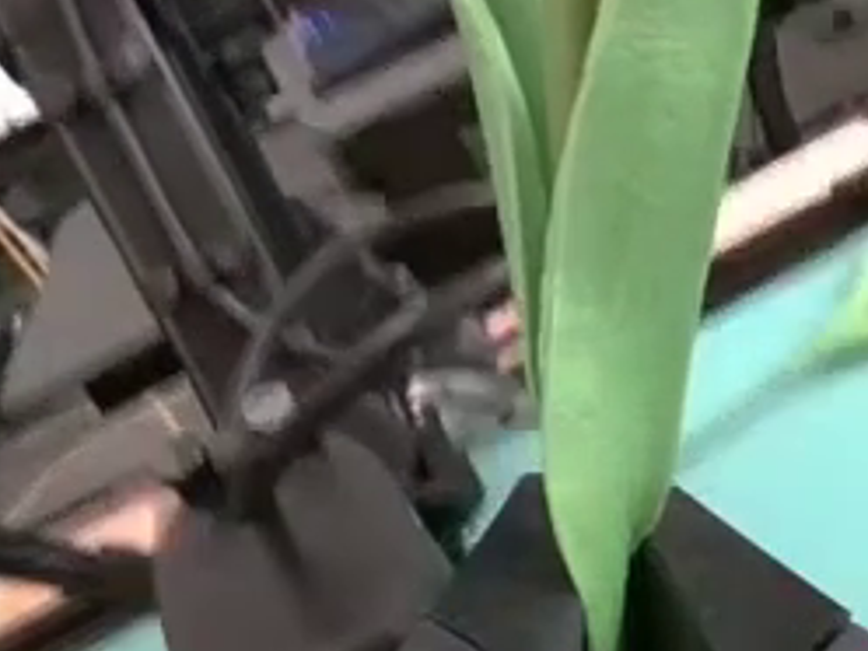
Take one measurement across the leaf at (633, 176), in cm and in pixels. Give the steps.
Physical size ≈ 1.3 cm
Endpoints: (562, 163), (720, 193)
Size in the image = √((720 - 562)² + (193 - 163)²) = 161 px
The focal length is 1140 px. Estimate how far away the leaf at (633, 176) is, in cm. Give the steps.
Depth = focal length × physical size / size in the image = 1140 × 1.3 / 161 = 9.2 cm
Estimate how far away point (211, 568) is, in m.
0.246
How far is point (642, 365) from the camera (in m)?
0.092
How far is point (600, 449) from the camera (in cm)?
9.2
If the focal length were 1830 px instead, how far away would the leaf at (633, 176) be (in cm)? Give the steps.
Depth = focal length × physical size / size in the image = 1830 × 1.3 / 161 = 14.8 cm
